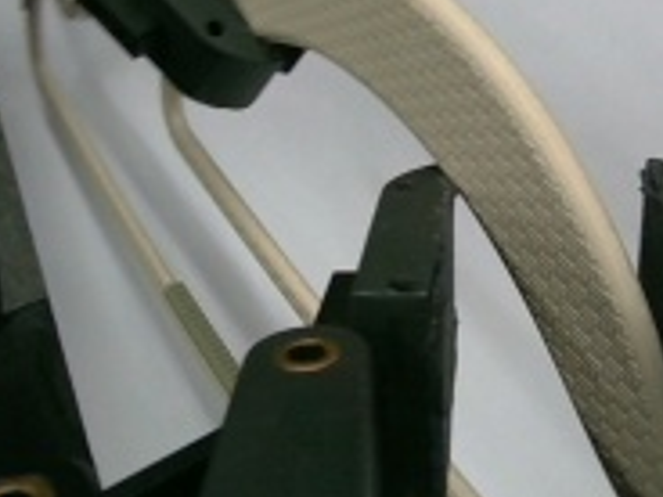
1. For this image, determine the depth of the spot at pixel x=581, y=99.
27.3 cm
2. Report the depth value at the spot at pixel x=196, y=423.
22.8 cm
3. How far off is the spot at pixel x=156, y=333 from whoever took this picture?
24.7 cm
